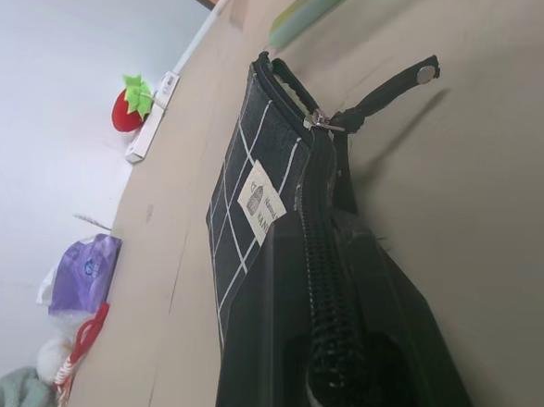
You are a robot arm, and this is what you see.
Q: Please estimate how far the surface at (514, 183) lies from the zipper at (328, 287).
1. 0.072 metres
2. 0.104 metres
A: 1
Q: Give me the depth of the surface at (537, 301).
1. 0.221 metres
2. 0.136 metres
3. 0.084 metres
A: 3
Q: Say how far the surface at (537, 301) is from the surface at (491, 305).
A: 0.010 metres.
